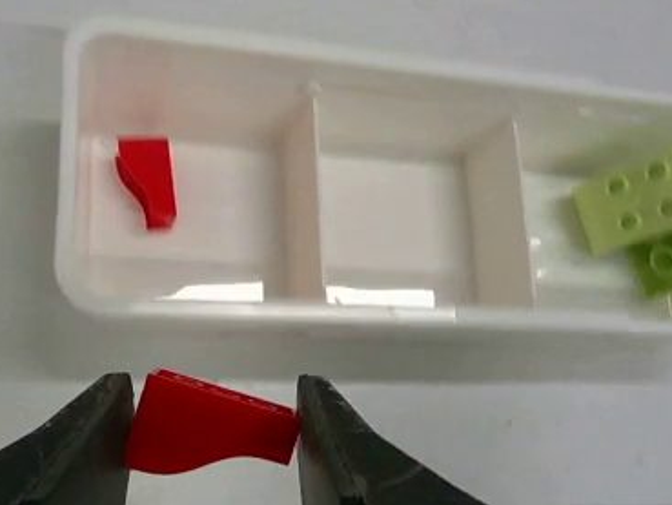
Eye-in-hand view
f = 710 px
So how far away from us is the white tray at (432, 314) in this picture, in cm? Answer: Around 24.0 centimetres.
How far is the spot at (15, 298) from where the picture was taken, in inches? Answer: The spot at (15, 298) sits about 9.9 inches away.
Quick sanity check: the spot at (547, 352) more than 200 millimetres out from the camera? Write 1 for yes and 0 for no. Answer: 1
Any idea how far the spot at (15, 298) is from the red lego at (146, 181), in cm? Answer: Looks like 6.5 centimetres.
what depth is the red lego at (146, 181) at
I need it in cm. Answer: Looks like 26.1 centimetres.
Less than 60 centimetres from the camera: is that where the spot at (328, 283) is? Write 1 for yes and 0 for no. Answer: 1
